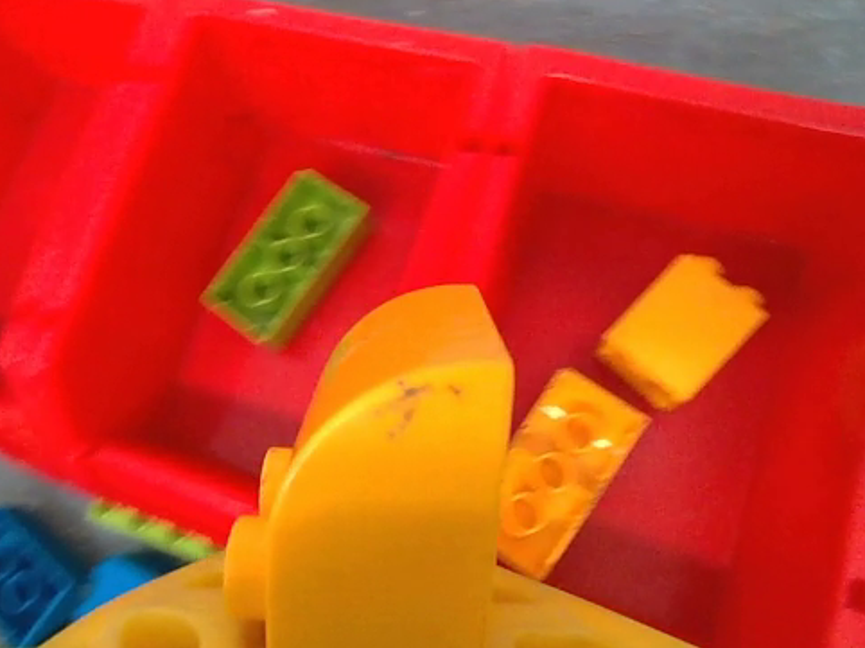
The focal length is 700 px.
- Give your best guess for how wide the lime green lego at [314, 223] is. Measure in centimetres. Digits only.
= 4
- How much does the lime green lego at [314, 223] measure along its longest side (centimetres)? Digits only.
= 7
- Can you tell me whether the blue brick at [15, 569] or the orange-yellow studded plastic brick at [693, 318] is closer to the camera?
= orange-yellow studded plastic brick
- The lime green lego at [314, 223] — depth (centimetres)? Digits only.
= 28
